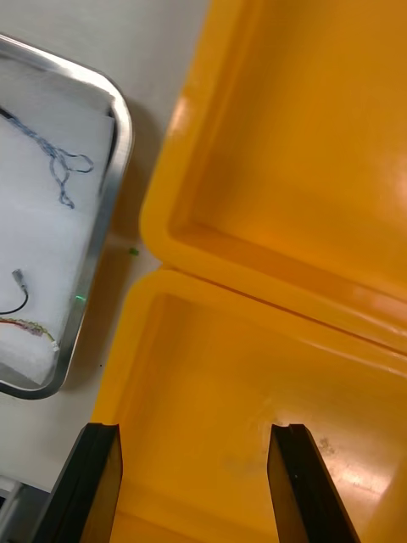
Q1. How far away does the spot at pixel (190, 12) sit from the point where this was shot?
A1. 8.7 inches

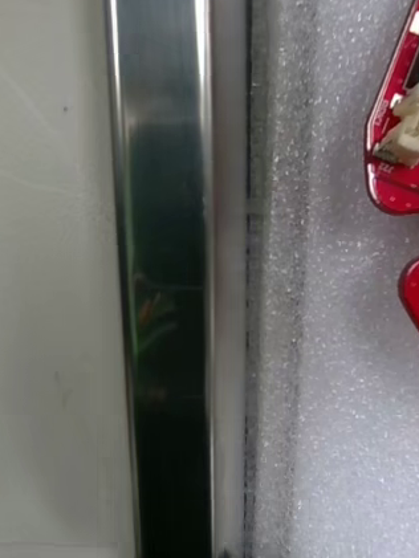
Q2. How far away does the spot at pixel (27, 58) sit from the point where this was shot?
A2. 3.5 inches

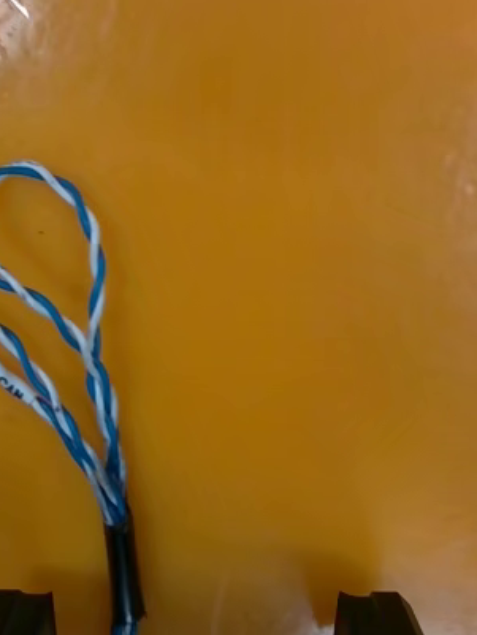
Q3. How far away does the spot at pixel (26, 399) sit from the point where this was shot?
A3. 3.9 inches

